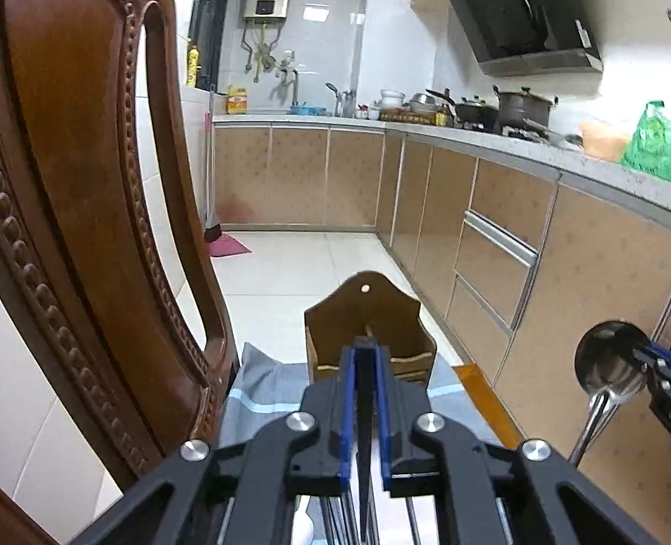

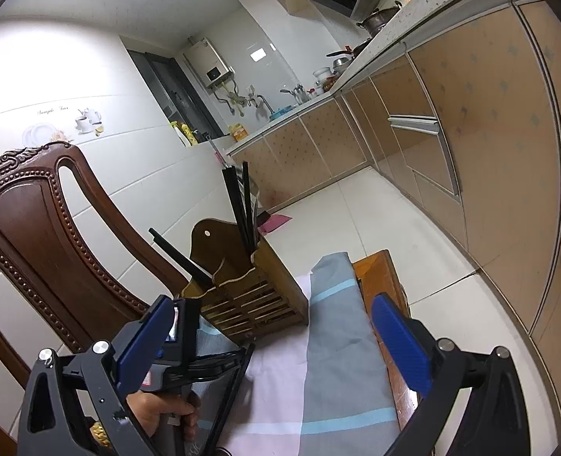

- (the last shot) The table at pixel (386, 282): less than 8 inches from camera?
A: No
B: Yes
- A
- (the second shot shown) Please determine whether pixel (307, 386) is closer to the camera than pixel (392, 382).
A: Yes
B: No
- B
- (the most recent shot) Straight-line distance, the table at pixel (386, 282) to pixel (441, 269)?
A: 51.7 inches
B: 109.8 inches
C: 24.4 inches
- C
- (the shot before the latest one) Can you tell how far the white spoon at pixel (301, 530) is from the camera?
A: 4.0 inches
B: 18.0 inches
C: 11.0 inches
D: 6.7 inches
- C
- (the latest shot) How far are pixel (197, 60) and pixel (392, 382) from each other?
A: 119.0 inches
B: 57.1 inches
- A
